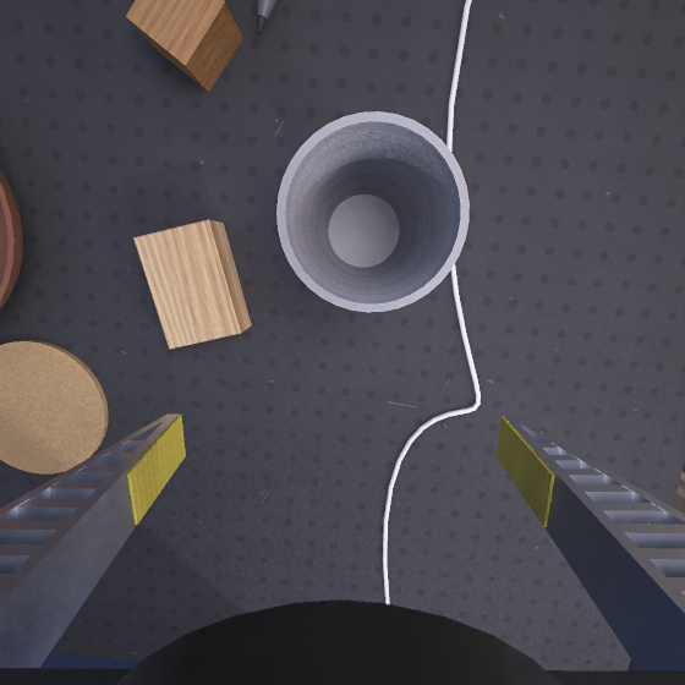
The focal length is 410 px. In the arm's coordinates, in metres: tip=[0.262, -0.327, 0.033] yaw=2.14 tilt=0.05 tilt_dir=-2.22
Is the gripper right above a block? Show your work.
Block: pixel (193, 283)
Spot straight below the gripper: (345, 355)
Error right in the image ≈ -0.081 m
Error up in the image ≈ 0.046 m
Image right, in the arm's axes = (cos(yaw), sin(yaw)) = (cos(2.14), sin(2.14)) = (-0.539, 0.842)
Image up, in the arm's axes = (-sin(yaw), cos(yaw)) = (-0.842, -0.539)
Move = error right * image right + error up * image up = -0.081 * (-0.539, 0.842) + 0.046 * (-0.842, -0.539) = (0.005, -0.093) m
Goal = tip + move = (0.262, -0.327) + (0.005, -0.093) = (0.267, -0.420) m
Distance to move = sqrt(0.005^2 + (-0.093)^2) = 0.093 m
Lined up (within 0.02 m)? 0.093 >= 0.02, so no
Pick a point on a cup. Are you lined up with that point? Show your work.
Cup: pixel (373, 212)
Spot straight below the gripper: (345, 355)
Error right in the image ≈ 0.015 m
Error up in the image ≈ 0.085 m
Image right, in the arm's axes = (cos(yaw), sin(yaw)) = (cos(2.14), sin(2.14)) = (-0.539, 0.842)
Image up, in the arm's axes = (-sin(yaw), cos(yaw)) = (-0.842, -0.539)
Move = error right * image right + error up * image up = 0.015 * (-0.539, 0.842) + 0.085 * (-0.842, -0.539) = (-0.080, -0.033) m
Goal = tip + move = (0.262, -0.327) + (-0.080, -0.033) = (0.182, -0.360) m
Distance to move = sqrt((-0.080)^2 + (-0.033)^2) = 0.087 m
Lined up (within 0.02 m)? 0.087 >= 0.02, so no
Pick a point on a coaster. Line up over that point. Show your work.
Coaster: pixel (48, 407)
Spot straight below the gripper: (345, 355)
Error right in the image ≈ -0.187 m
Error up in the image ≈ -0.035 m
Image right, in the arm's axes = (cos(yaw), sin(yaw)) = (cos(2.14), sin(2.14)) = (-0.539, 0.842)
Image up, in the arm's axes = (-sin(yaw), cos(yaw)) = (-0.842, -0.539)
Move = error right * image right + error up * image up = -0.187 * (-0.539, 0.842) + (-0.035) * (-0.842, -0.539) = (0.130, -0.139) m
Goal = tip + move = (0.262, -0.327) + (0.130, -0.139) = (0.392, -0.466) m
Distance to move = sqrt(0.130^2 + (-0.139)^2) = 0.190 m
Already lined up (within 0.02 m)? 0.190 >= 0.02, so no
